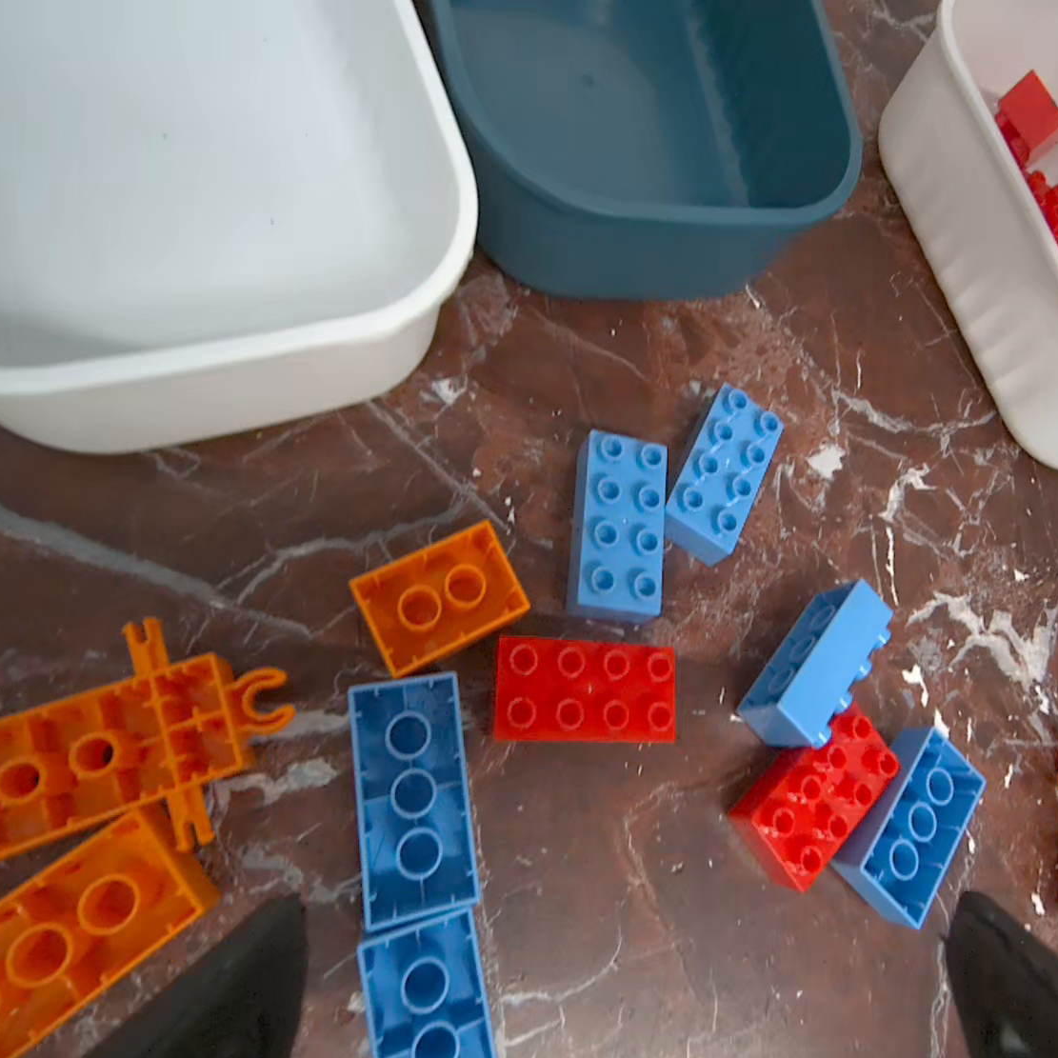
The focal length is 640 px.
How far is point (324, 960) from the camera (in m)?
0.19
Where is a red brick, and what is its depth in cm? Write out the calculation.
Location: (584, 688)
Edges: (496, 688), (676, 692)
Size in pixels = sqrt((676 - 496)**2 + (692 - 688)**2) = 180 px
Actual size ~ 6.3 cm
Depth = focal length * actual size / size in pixels = 640 * 6.3 / 180 = 22.4 cm
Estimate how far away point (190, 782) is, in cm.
17.3
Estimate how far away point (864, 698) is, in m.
0.28
